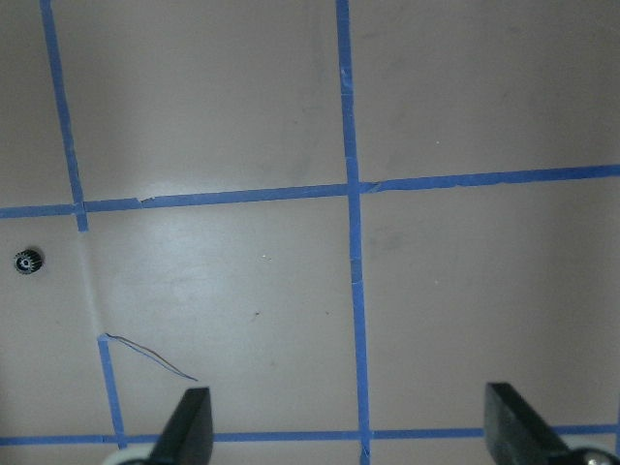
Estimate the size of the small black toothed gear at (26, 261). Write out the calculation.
Real size: about 2.4 cm
Endpoints: (15, 268), (39, 255)
Apparent size = sqrt((39 - 15)^2 + (268 - 255)^2) = 27 px
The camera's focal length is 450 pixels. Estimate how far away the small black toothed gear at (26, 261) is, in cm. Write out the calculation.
Depth = focal length * real size / apparent size = 450 * 2.4 / 27 = 40.0 cm
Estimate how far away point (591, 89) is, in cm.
35.3
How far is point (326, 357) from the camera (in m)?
0.42
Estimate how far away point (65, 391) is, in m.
0.45
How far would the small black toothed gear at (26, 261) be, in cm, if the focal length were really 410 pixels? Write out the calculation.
Depth = focal length * real size / apparent size = 410 * 2.4 / 27 = 36.4 cm
